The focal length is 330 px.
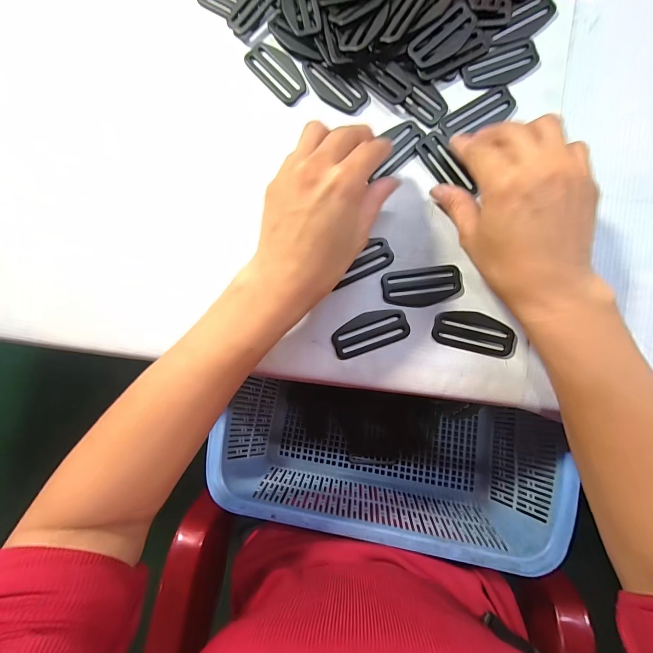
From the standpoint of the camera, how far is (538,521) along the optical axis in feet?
1.080

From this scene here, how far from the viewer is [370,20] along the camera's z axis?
0.258 metres

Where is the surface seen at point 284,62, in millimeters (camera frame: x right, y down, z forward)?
(-35, -220, 277)

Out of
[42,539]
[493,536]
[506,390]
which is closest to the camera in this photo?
[42,539]

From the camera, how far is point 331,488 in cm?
38.9

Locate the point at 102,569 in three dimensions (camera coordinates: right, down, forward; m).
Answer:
(-0.121, 0.132, 0.180)

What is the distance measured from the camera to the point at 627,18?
262 mm

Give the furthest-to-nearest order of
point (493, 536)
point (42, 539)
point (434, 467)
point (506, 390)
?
1. point (434, 467)
2. point (493, 536)
3. point (506, 390)
4. point (42, 539)

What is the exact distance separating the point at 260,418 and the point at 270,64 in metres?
0.362

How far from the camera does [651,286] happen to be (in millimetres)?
249

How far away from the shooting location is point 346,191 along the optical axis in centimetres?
18.6

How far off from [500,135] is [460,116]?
0.067 metres

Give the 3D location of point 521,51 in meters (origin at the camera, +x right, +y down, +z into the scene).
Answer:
(0.154, -0.217, 0.262)

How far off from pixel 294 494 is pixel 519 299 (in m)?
0.298

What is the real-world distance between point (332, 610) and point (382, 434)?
23.8cm

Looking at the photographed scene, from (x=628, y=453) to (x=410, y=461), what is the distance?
0.260 metres

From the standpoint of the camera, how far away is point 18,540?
0.618 ft

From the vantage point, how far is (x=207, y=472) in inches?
13.38

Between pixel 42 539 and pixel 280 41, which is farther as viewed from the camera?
pixel 280 41

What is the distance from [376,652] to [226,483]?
0.213 metres

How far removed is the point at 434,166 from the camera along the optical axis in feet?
0.853

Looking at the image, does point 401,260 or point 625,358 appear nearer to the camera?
point 625,358

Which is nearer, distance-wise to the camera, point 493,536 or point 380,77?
point 380,77
